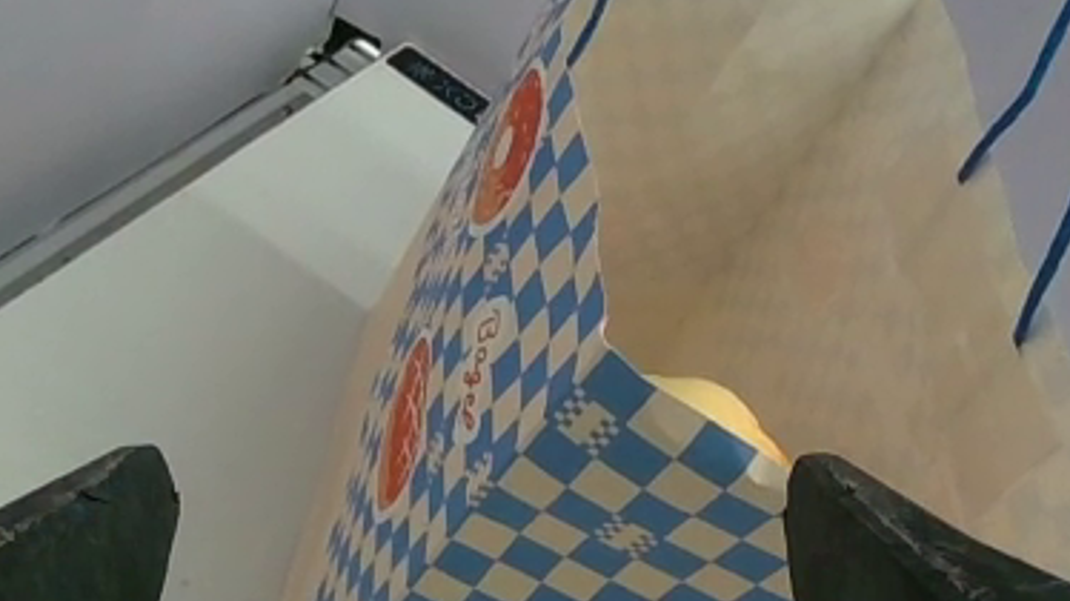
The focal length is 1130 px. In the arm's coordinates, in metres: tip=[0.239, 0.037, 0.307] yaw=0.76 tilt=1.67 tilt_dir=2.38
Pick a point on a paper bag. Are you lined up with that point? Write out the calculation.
Paper bag: pixel (565, 599)
Going straight down, the gripper lands: below the picture
Error right in the picture ≈ 0.062 m
Error up in the picture ≈ 0.052 m
Picture right, in the arm's axes = (cos(yaw), sin(yaw)) = (cos(0.76), sin(0.76)) = (0.725, 0.689)
Picture up, in the arm's axes = (-sin(yaw), cos(yaw)) = (-0.689, 0.725)
Move = error right × picture right + error up × picture up = 0.062 × (0.725, 0.689) + 0.052 × (-0.689, 0.725) = (0.009, 0.080) m
Goal = tip + move = (0.239, 0.037) + (0.009, 0.080) = (0.248, 0.117) m
Length of the move = √(0.009² + 0.080²) = 0.081 m
Lined up (within 0.02 m)? 0.081 ≥ 0.02, so no
